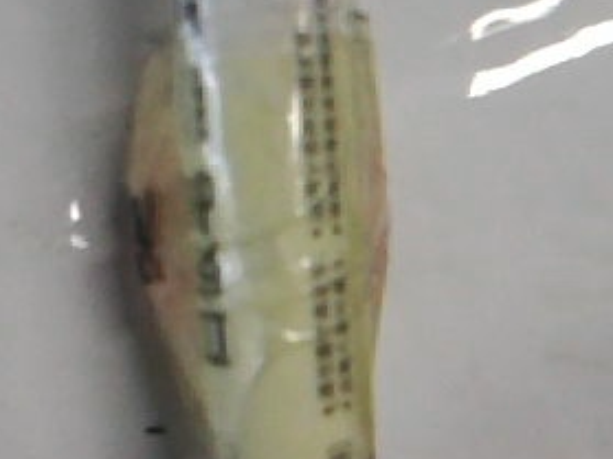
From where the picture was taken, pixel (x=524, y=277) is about 14 cm away.
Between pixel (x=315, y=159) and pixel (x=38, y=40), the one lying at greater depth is pixel (x=38, y=40).
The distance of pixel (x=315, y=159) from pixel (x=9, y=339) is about 4 cm.
